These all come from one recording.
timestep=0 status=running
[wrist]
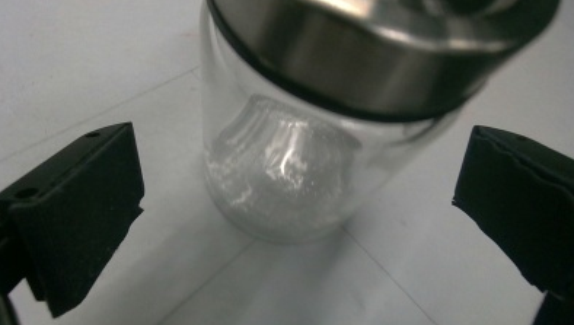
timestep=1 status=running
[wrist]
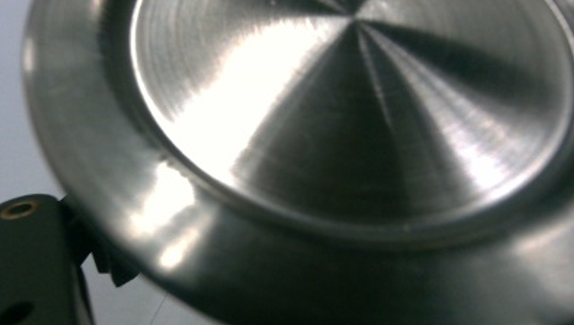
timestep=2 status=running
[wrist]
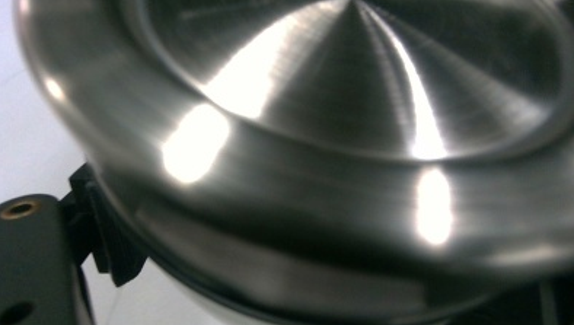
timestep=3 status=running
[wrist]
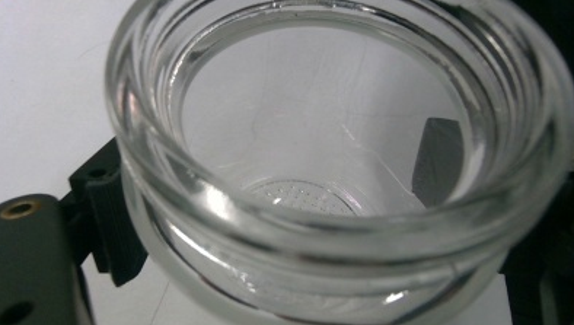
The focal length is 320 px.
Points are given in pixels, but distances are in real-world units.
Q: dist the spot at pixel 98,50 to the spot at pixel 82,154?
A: 12.5 cm
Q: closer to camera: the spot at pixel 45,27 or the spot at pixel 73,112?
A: the spot at pixel 73,112
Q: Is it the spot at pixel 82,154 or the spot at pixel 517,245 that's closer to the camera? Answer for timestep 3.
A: the spot at pixel 517,245
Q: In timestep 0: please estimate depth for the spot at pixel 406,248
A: 14.5 cm
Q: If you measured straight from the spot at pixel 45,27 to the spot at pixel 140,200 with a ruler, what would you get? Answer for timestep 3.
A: 35.2 cm
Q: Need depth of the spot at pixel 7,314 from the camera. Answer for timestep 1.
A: 4.6 cm
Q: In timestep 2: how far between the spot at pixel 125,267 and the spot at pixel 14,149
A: 23.5 cm
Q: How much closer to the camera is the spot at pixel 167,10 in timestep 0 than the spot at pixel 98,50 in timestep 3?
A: 11.2 cm
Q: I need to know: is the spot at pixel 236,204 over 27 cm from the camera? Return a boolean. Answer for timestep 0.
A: false
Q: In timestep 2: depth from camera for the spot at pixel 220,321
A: 18.4 cm
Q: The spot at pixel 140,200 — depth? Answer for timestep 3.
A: 7.7 cm
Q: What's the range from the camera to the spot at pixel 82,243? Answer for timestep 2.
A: 7.0 cm
